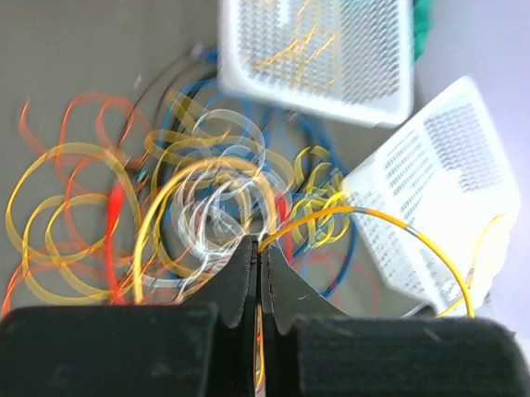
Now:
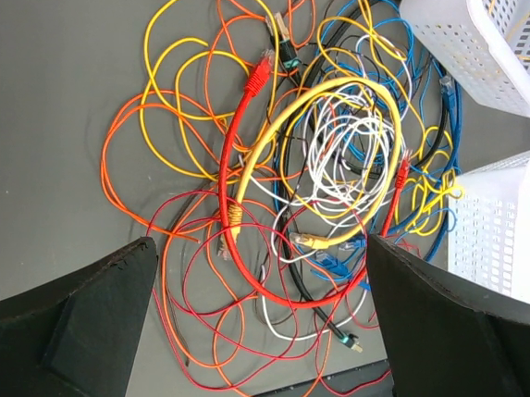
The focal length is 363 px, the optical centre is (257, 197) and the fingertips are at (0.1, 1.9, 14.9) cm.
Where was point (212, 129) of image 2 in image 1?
[94, 255]
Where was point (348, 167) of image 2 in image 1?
[231, 225]
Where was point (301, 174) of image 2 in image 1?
[187, 252]
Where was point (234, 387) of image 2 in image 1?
out of view
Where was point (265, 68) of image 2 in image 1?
[117, 192]
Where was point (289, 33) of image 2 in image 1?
[128, 156]
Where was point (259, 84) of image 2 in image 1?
[118, 205]
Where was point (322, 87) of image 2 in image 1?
[173, 181]
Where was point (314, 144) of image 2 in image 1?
[184, 227]
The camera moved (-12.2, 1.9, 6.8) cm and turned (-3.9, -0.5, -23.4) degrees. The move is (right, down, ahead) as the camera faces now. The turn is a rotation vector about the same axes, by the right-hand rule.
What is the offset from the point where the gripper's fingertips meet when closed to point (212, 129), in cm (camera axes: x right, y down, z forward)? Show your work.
Same point in image 1: (94, 255)
Lens distortion: small
With the camera's turn undone = (94, 255) rotated by (3.9, 0.5, 23.4) degrees = (93, 162)
Disparity in x = 93 − 212 = -119 px
Pixels from centre = 93 − 257 = -164 px
Depth = (focal length × move right − pixels from centre × move ahead) ÷ disparity = (363 × (-12.2) − (-164) × 6.8) ÷ (-119) = (-4428.6 − (-1115.2)) ÷ (-119) = -3313.4 ÷ (-119) = 27.8 cm
Right of the camera = (x − centre x) × depth ÷ focal length = (212 − 257) × 27.8 ÷ 363 = -3.4 cm
Down from the camera = (y − centre y) × depth ÷ focal length = (129 − 197) × 27.8 ÷ 363 = -5.2 cm
From the fingertips = (right, down, depth) − fingertips = (-3.4, -5.2, 27.8) − (0.1, 1.9, 14.9) = (-3.5, -7.1, 12.9) cm
Between the fingers? no
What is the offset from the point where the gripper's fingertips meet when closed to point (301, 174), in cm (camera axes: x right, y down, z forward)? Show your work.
Same point in image 1: (187, 252)
Lens distortion: small
With the camera's turn undone = (187, 252) rotated by (3.9, 0.5, 23.4) degrees = (180, 196)
Disparity in x = 180 − 301 = -121 px
Pixels from centre = 180 − 257 = -77 px
Depth = (focal length × move right − pixels from centre × move ahead) ÷ disparity = (363 × (-12.2) − (-77) × 6.8) ÷ (-121) = (-4428.6 − (-523.6)) ÷ (-121) = -3905 ÷ (-121) = 32.3 cm
Right of the camera = (x − centre x) × depth ÷ focal length = (301 − 257) × 32.3 ÷ 363 = 3.9 cm
Down from the camera = (y − centre y) × depth ÷ focal length = (174 − 197) × 32.3 ÷ 363 = -2.0 cm
From the fingertips = (right, down, depth) − fingertips = (3.9, -2.0, 32.3) − (0.1, 1.9, 14.9) = (3.8, -3.9, 17.4) cm
Between the fingers? no
